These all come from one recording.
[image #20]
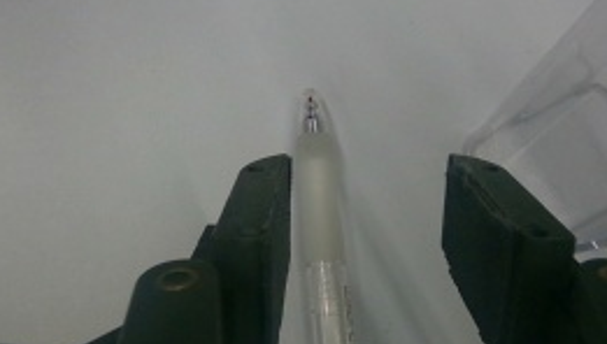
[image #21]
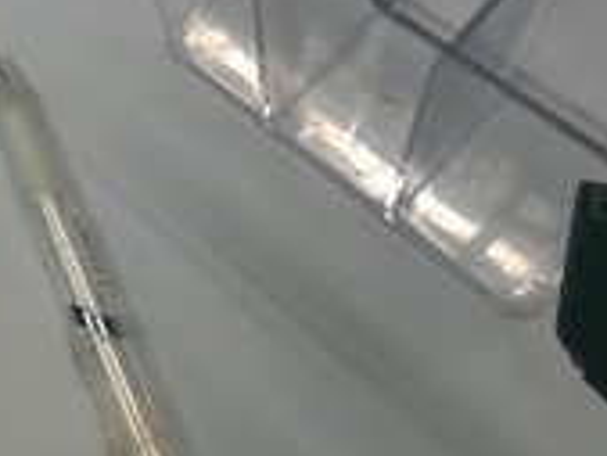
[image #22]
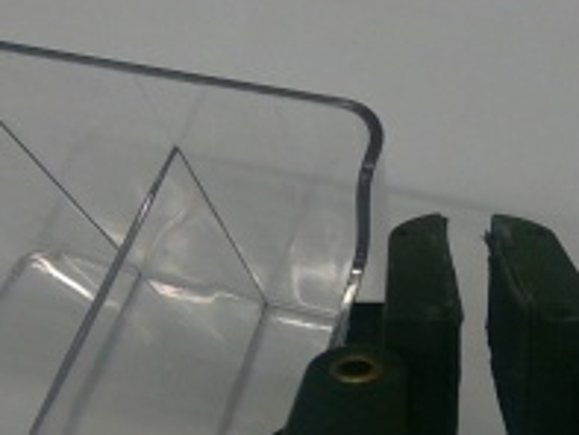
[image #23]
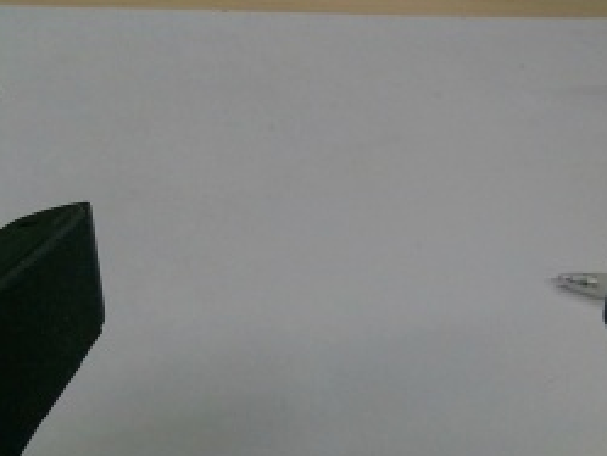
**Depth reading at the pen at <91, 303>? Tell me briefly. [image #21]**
20.0 centimeters from the camera.

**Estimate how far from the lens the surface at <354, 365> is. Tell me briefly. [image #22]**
I'd estimate 7.3 centimeters.

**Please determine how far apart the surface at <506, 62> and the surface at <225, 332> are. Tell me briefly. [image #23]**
Looks like 31.4 centimeters.

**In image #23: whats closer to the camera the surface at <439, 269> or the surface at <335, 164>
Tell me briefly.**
The surface at <439, 269>, it seems.

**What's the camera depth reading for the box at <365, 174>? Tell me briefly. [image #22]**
The depth is 10.1 centimeters.

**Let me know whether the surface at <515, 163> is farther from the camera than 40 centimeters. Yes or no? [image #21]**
No

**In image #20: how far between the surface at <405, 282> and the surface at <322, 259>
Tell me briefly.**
Best guess: 2.6 centimeters.

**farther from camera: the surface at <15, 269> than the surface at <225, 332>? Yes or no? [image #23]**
No

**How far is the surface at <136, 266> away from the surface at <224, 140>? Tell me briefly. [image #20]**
roughly 4.6 centimeters

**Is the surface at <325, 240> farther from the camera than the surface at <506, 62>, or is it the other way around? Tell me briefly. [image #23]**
The farther one is the surface at <506, 62>.

